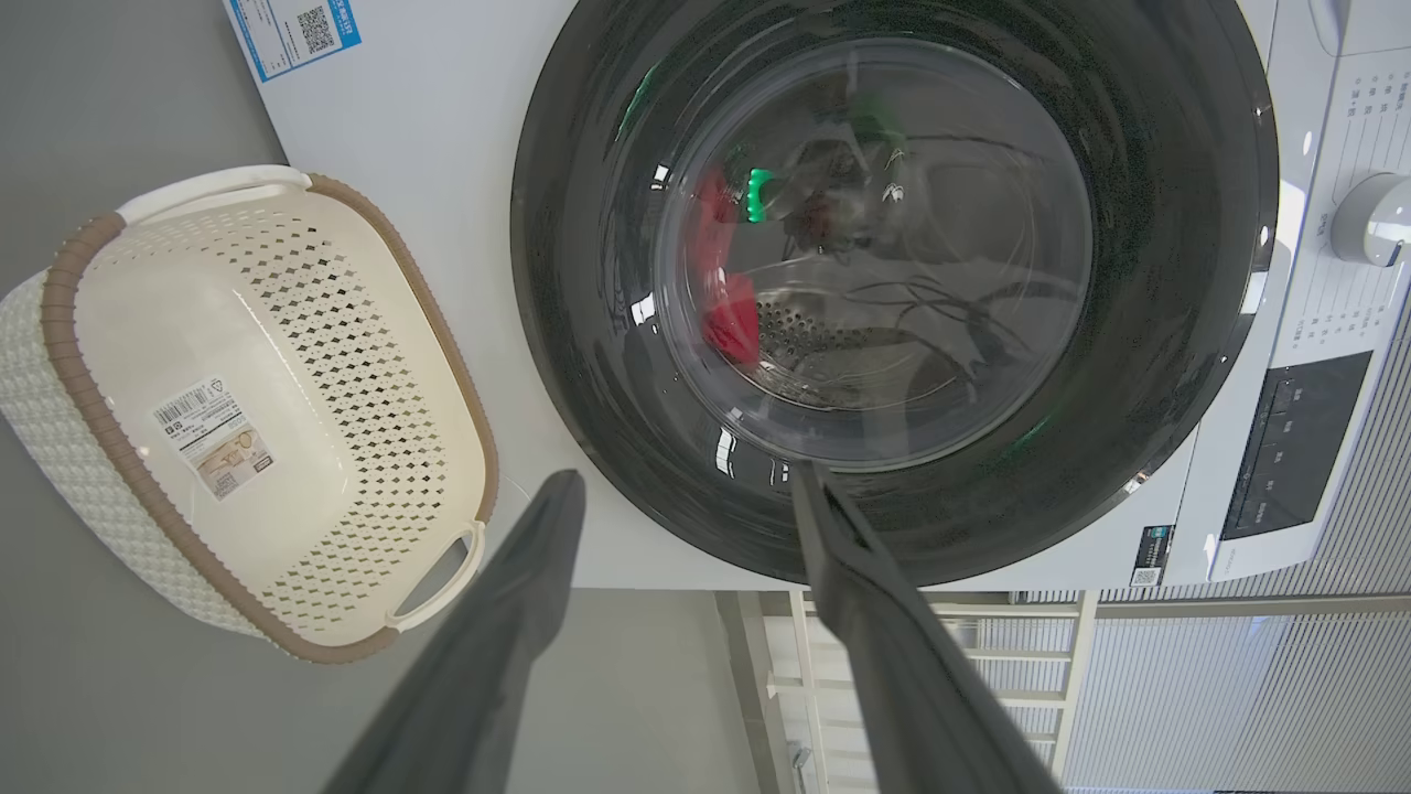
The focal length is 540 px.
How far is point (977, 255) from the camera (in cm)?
36.2
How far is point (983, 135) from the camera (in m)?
0.33
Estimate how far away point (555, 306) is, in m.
0.37
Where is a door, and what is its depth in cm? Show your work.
Pixel: (1158, 332)
Opposite edges: (517, 292), (1243, 292)
Size in pixels = 1243 - 517 = 726 px
Real size: about 43.4 cm
Distance = focal length * real size / size in pixels = 540 * 43.4 / 726 = 32.3 cm
